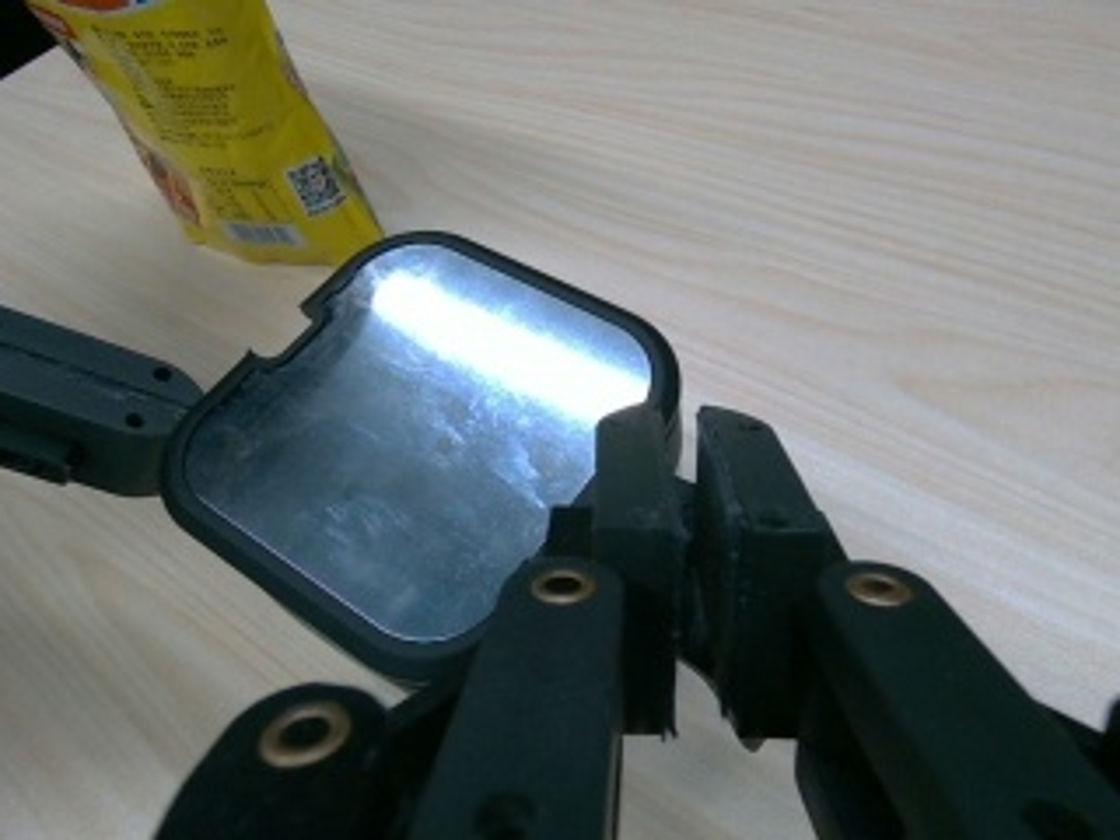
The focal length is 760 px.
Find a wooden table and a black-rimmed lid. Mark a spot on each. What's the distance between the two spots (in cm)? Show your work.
Wooden table: pixel (1009, 264), depth ≈ 25.3 cm
Black-rimmed lid: pixel (421, 449), depth ≈ 11.1 cm
Gap in the image plane ≈ 17.1 cm
Depth gap = 25.3 − 11.1 = 14.2 cm
Distance = √(gap in the image plane² + depth gap²) = √(17.1² + 14.2²) = 22.2 cm
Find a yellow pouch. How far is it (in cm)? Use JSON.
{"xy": [204, 120], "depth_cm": 23.9}
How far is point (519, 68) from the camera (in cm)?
36.0
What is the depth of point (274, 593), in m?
0.118
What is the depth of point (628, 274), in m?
0.273
